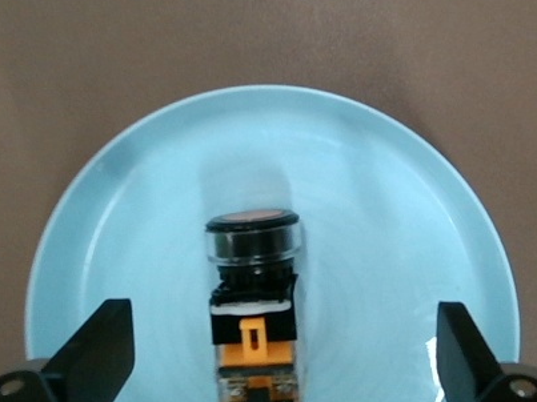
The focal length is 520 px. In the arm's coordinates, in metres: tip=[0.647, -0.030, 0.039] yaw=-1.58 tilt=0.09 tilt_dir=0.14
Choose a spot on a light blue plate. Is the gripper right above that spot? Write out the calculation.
Light blue plate: at (400, 238)
Spot straight below the gripper: (287, 316)
Gap right in the picture ~ 0.043 m
Gap up in the picture ~ 0.020 m
Picture right, in the arm's axes = (cos(yaw), sin(yaw)) = (cos(-1.58), sin(-1.58)) = (-0.009, -1.000)
Picture up, in the arm's axes = (-sin(yaw), cos(yaw)) = (1.000, -0.009)
Move = gap right * picture right + gap up * picture up = 0.043 * (-0.009, -1.000) + 0.020 * (1.000, -0.009) = (0.020, -0.043) m
New position = tip + move = (0.647, -0.030) + (0.020, -0.043) = (0.667, -0.073) m
Length of the move = sqrt(0.020**2 + (-0.043)**2) = 0.047 m
Lined up (within 0.02 m)? 0.047 >= 0.02, so no
